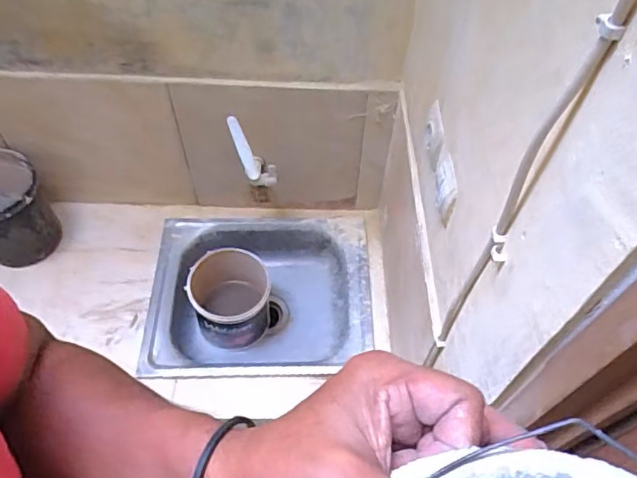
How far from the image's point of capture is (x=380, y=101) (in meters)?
1.072

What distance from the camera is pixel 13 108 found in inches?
43.20

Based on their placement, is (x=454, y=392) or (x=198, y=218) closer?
(x=454, y=392)

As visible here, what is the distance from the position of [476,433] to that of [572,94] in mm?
265

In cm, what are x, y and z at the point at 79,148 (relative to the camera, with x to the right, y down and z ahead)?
(-52.2, -19.9, 119.3)

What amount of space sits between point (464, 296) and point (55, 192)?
107.3 centimetres

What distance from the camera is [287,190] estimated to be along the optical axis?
4.335ft

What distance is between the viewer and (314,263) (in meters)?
1.386

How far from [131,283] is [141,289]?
0.027 m

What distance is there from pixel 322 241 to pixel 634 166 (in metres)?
1.055

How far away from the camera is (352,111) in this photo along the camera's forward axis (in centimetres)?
109.6

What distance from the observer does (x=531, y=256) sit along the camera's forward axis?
46.9cm

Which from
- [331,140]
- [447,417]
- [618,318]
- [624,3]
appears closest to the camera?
[447,417]

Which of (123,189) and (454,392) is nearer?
(454,392)

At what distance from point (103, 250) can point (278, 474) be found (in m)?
1.189

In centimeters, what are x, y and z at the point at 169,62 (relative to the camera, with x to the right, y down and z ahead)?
(-28.1, -33.3, 102.0)

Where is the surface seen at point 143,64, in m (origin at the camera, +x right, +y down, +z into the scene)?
(-0.329, -0.330, 1.023)

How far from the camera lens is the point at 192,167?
125.3cm

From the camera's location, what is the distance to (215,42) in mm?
989

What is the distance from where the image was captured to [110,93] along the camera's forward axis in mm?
1082

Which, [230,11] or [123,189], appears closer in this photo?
[230,11]

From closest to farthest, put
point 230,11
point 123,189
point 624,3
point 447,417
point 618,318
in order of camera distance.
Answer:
point 447,417 < point 624,3 < point 618,318 < point 230,11 < point 123,189

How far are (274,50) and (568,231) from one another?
75.3 cm
